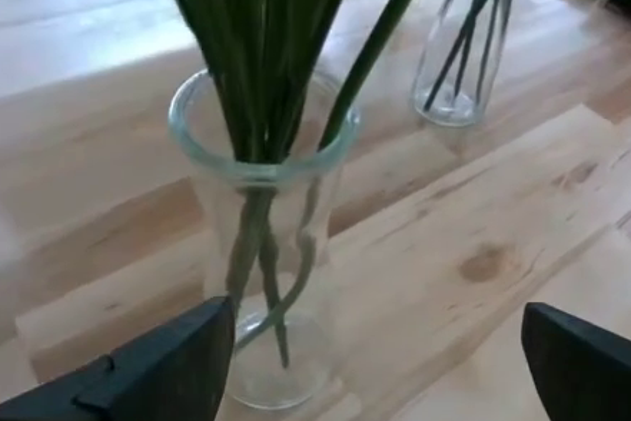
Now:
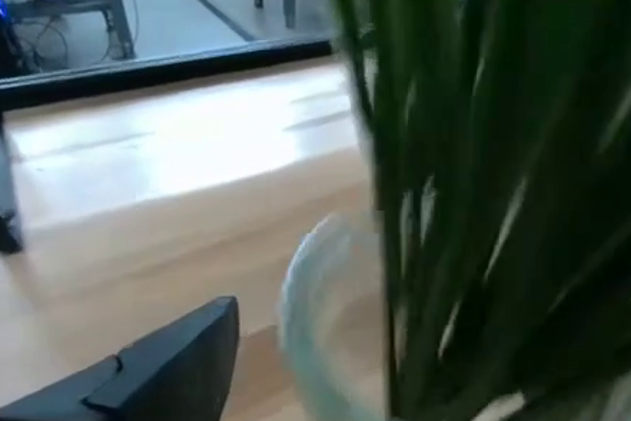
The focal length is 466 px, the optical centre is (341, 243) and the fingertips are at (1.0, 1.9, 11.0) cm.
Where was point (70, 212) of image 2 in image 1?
[1, 88]
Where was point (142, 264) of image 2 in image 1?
[78, 131]
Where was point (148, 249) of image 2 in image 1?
[81, 119]
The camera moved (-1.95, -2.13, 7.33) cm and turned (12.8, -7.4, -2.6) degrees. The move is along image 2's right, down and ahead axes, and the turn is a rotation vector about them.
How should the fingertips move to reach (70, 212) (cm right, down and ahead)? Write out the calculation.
In image 1: (1, 88)
Lens distortion: small, but the parallax is too slight for a reliable depth
Depth ≈ 29.2 cm
Right of the camera ≈ -17.2 cm
Down from the camera ≈ -1.9 cm
Offset = (right, down, depth) - fingertips = (-17.2, -1.9, 29.2) - (1.0, 1.9, 11.0) = (-18.2, -3.8, 18.2) cm
Between the fingers? no
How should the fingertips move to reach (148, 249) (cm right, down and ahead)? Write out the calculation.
In image 1: (81, 119)
Lens distortion: small, but the parallax is too slight for a reliable depth
Depth ≈ 27.0 cm
Right of the camera = (x - centre x) · depth / focal length = (148 - 341) · 27.0 / 466 = -11.2 cm
Down from the camera = (y - centre y) · depth / focal length = (249 - 243) · 27.0 / 466 = 0.3 cm
Offset = (right, down, depth) - fingertips = (-11.2, 0.3, 27.0) - (1.0, 1.9, 11.0) = (-12.2, -1.6, 16.0) cm
Between the fingers? no
